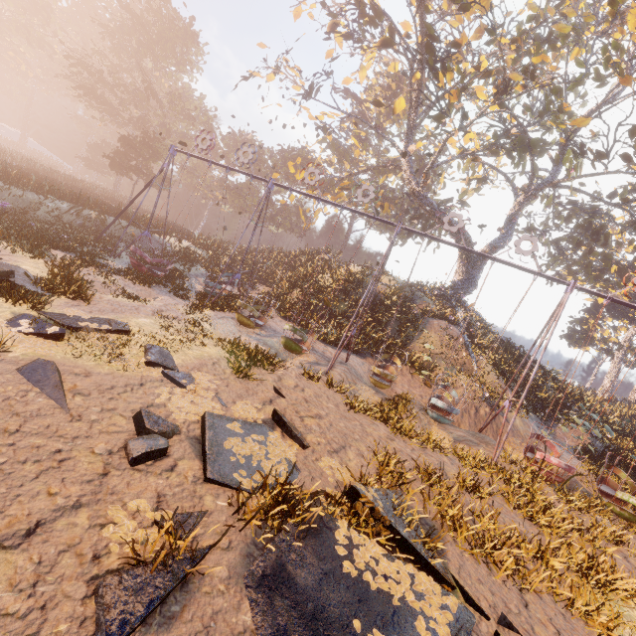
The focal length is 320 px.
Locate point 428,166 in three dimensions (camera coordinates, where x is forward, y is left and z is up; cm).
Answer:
(2100, -732, 1001)

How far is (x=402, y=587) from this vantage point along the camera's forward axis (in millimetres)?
3936

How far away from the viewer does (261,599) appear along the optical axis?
3396 millimetres

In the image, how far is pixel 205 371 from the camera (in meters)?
8.03

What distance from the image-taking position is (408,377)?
54.0ft

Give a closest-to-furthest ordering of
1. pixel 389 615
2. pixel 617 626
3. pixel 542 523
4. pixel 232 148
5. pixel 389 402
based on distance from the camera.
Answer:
pixel 389 615, pixel 617 626, pixel 542 523, pixel 389 402, pixel 232 148

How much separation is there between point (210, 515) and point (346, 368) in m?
9.79

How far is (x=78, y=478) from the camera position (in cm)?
392

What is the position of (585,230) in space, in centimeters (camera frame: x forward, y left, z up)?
(2758, -2323, 763)

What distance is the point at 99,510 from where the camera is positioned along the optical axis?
12.0 ft

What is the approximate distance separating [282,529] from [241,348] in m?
6.99

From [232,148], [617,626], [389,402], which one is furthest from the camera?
[232,148]

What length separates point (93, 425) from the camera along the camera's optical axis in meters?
4.83

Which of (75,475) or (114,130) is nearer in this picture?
(75,475)

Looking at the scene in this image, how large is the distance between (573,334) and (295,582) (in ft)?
165

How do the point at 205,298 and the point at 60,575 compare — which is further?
the point at 205,298

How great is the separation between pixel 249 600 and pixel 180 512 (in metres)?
1.33

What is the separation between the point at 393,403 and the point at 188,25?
55.3m

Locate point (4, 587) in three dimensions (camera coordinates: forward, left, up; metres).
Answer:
(2.70, 2.66, -2.29)

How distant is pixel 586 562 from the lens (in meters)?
6.03

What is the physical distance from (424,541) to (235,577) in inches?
124

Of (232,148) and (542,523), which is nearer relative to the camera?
(542,523)

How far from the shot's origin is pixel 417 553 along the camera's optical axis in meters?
4.66
